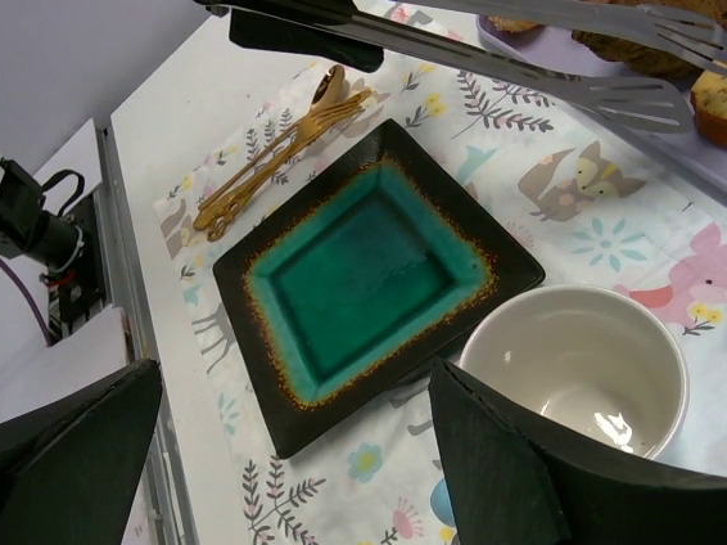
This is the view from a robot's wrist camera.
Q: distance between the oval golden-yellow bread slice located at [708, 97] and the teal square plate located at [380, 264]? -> Approximately 21.7cm
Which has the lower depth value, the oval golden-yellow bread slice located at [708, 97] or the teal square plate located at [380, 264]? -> The oval golden-yellow bread slice
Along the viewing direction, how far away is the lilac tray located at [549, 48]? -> Approximately 38.3cm
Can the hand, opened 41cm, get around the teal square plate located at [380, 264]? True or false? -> True
